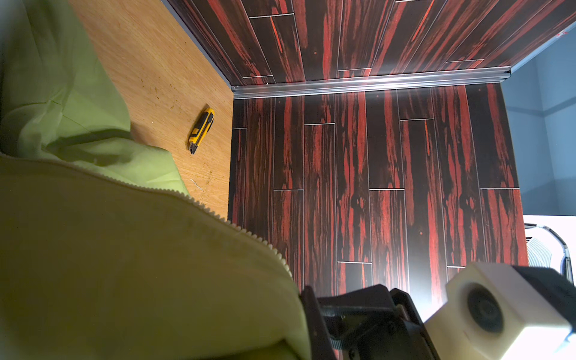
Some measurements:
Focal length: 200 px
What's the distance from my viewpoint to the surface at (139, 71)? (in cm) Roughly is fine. 36 cm
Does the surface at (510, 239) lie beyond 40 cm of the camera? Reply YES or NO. YES
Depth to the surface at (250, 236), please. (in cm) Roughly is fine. 11 cm
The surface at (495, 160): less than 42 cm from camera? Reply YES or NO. NO
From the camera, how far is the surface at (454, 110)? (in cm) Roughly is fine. 68 cm
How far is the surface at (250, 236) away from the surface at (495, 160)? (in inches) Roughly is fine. 34 in
